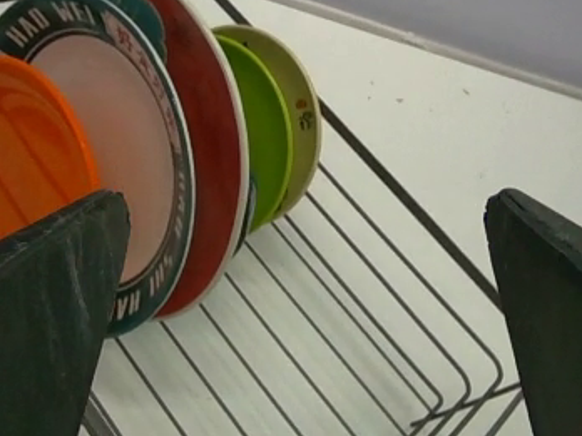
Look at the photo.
Teleop check — nudging the hand 0.06 m forward, would it still be short of the orange plate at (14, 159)?
yep
Tell me the sideways offset of the orange plate relative to the end effector.
left by 0.175 m
